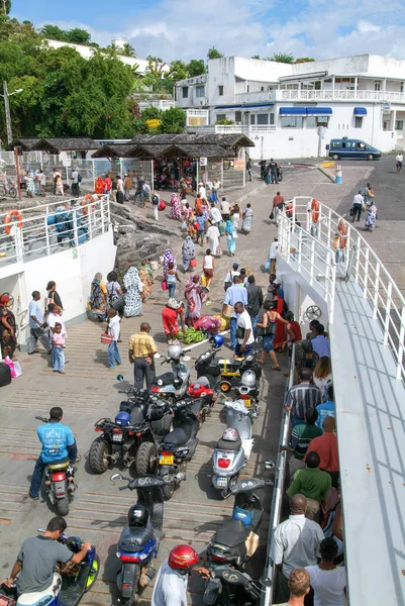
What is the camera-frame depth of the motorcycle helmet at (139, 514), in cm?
594.3
